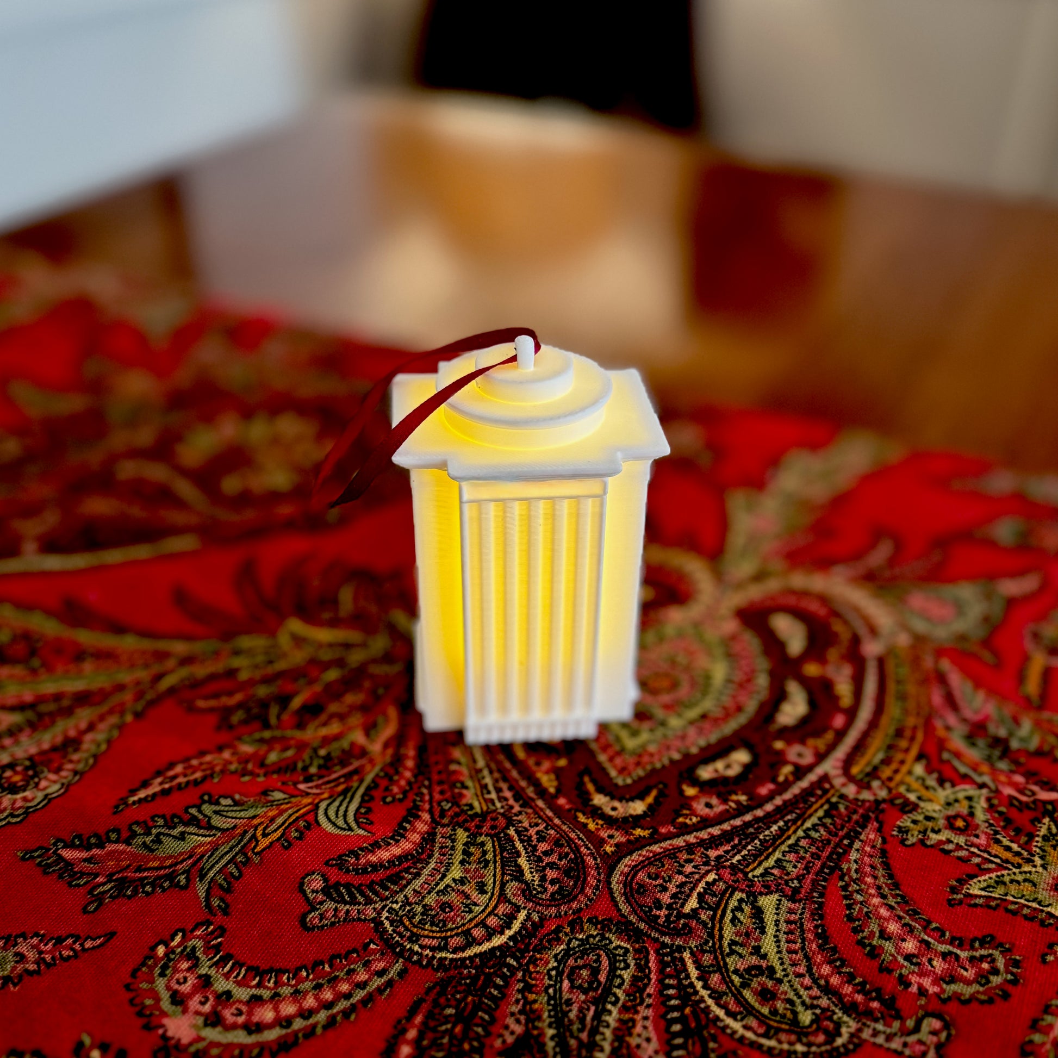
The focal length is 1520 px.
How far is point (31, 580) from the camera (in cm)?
38.0
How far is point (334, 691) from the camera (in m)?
0.350
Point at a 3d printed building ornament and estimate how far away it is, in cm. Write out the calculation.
Pixel: (523, 534)
Endpoints: (513, 328), (532, 738)
Size in pixels = sqrt((532 - 513)^2 + (738 - 328)^2) = 410 px
Physical size: about 8.3 cm
Distance = focal length * physical size / size in pixels = 1520 * 8.3 / 410 = 30.8 cm
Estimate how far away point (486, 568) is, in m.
0.308
